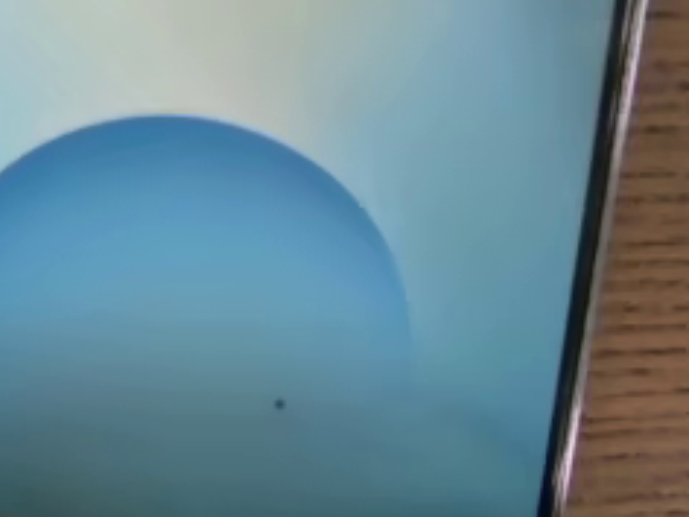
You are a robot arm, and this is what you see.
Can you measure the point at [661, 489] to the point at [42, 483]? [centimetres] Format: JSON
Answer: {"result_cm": 6.1}
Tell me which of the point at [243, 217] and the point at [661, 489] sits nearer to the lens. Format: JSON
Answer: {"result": "point at [243, 217]"}
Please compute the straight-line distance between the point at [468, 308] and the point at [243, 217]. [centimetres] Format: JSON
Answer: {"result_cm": 2.0}
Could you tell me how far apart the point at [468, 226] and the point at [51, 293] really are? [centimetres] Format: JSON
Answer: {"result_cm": 3.3}
